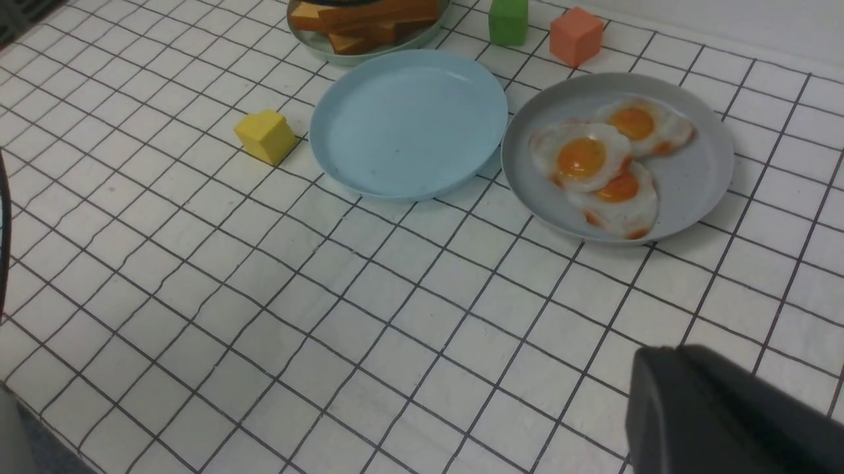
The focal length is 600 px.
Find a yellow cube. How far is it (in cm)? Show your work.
Pixel: (262, 130)
Endpoints: (247, 115), (286, 154)
Apparent size = √((286 - 247)² + (154 - 115)²) = 55 px
Actual size ≈ 5.0 cm
Depth = focal length × actual size / apparent size = 600 × 5.0 / 55 = 54.5 cm
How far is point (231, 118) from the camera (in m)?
0.615
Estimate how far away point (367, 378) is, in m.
0.440
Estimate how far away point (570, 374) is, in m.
0.422
